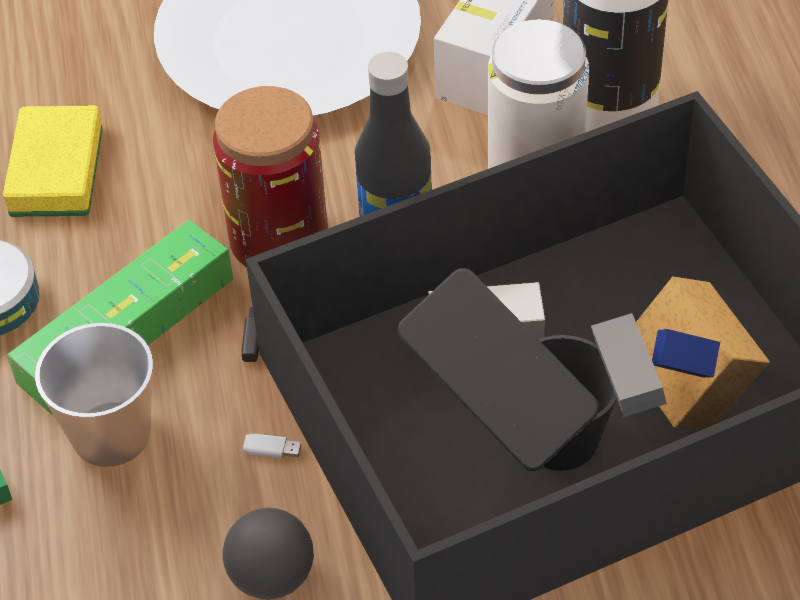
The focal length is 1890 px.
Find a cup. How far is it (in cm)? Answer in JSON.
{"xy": [99, 384], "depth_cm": 149.6}
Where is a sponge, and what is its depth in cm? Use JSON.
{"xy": [53, 161], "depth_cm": 164.8}
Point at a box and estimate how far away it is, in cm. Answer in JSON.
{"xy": [707, 322], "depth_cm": 143.2}
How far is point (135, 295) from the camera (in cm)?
153.3
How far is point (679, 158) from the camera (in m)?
1.59
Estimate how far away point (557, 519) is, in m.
1.32
